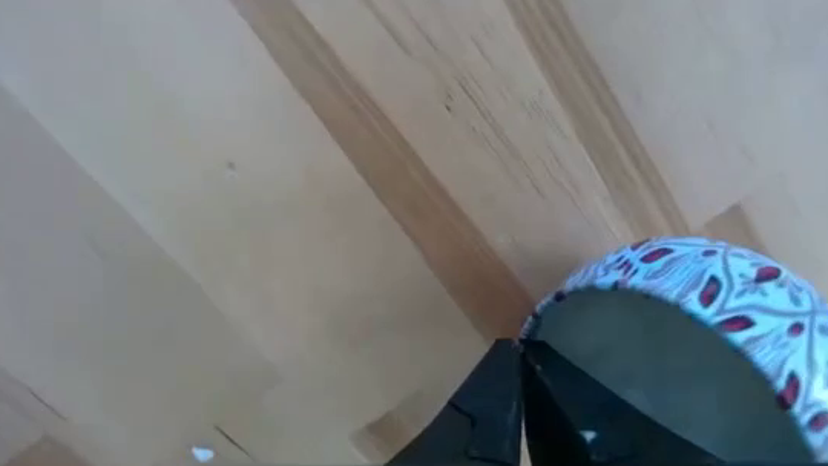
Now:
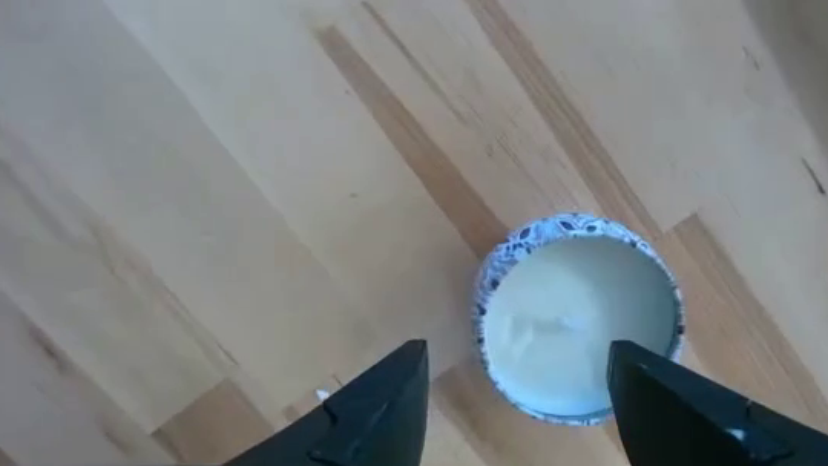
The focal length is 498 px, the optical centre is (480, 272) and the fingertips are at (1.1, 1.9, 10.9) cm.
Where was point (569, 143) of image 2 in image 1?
[568, 91]
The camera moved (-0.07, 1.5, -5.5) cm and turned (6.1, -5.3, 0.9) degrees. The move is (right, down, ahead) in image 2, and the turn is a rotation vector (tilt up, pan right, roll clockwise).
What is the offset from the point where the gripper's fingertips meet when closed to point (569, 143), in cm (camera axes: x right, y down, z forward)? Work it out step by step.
Match in image 1: (568, 91)
Lens distortion: small
Without the rotation = (568, 91) rotated by (-6.1, 5.3, -0.9) degrees = (610, 144)
Parallax in x = 610 - 569 = 41 px
Pixels from centre = 610 - 480 = 130 px
Depth = (focal length * move right - pixels from centre * move ahead) / parallax = (498 * (-0.07) - 130 * (-5.5)) / 41 = (-34.86 - (-715)) / 41 = 680.14 / 41 = 16.6 cm
Right of the camera = (x - centre x) * depth / focal length = (569 - 480) * 16.6 / 498 = 3.0 cm
Down from the camera = (y - centre y) * depth / focal length = (143 - 272) * 16.6 / 498 = -4.3 cm
From the fingertips = (right, down, depth) - fingertips = (3.0, -4.3, 16.6) - (1.1, 1.9, 10.9) = (1.9, -6.2, 5.7) cm
Between the fingers? no
